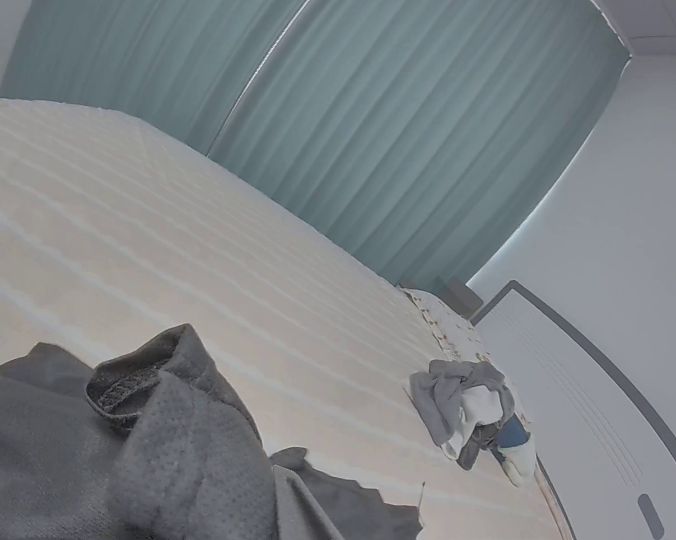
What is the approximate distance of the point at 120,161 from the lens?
1.662 ft

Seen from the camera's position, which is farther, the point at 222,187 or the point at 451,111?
the point at 451,111

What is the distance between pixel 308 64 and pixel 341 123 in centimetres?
34.9

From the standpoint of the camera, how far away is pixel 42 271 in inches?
7.09

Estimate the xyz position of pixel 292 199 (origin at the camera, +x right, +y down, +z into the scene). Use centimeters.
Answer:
(-23.8, -38.8, 158.6)

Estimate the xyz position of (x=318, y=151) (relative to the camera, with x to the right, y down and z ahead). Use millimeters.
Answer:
(-80, -621, 1523)

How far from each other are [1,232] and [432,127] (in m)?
1.765

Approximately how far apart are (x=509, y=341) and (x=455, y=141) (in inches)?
41.51

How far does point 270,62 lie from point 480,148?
46.76 inches

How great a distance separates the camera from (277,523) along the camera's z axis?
0.052 m

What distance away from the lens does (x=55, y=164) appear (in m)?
0.325

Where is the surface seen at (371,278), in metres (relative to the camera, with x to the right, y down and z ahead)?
(0.140, 0.033, 1.240)

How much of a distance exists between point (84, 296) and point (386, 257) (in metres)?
1.676

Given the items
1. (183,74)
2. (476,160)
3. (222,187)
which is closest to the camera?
(222,187)

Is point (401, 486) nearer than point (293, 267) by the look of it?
Yes

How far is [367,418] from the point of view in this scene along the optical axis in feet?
1.215

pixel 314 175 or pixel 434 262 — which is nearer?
pixel 314 175

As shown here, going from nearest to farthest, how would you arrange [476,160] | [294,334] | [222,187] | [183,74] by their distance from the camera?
[294,334] → [222,187] → [183,74] → [476,160]

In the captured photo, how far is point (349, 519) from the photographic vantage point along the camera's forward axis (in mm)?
188

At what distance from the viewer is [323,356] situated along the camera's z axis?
42.2 cm

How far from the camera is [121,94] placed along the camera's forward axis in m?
1.218

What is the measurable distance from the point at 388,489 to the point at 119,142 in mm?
935

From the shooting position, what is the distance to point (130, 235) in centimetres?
32.4
